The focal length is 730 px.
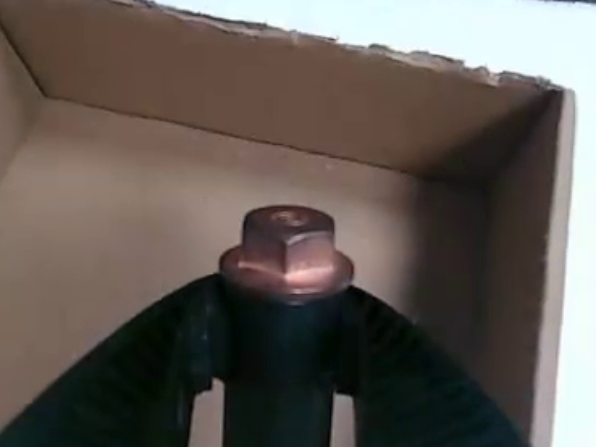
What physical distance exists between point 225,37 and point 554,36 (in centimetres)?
11.7

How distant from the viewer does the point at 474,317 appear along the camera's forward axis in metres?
0.20

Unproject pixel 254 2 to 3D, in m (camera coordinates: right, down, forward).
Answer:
(-0.015, -0.076, 0.248)

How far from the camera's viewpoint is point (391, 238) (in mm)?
206

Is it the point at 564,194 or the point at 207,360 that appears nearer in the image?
the point at 207,360

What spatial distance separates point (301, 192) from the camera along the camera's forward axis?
8.39 inches

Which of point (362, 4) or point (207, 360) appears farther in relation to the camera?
point (362, 4)

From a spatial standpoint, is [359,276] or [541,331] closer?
[541,331]

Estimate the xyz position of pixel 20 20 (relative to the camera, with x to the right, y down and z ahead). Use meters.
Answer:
(-0.077, -0.057, 0.202)

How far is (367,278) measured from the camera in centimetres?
20.2

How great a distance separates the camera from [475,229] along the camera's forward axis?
0.21 meters

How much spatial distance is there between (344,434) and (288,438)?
0.178 feet

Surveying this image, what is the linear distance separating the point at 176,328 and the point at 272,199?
99 mm

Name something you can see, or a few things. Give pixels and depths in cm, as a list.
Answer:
- cardboard box (259, 87): 19.9 cm
- sleeved bolt (286, 250): 11.9 cm

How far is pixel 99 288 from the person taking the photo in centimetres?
20.3

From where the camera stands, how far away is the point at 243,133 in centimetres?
22.1

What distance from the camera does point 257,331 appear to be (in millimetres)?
122

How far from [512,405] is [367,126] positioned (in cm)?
8.4
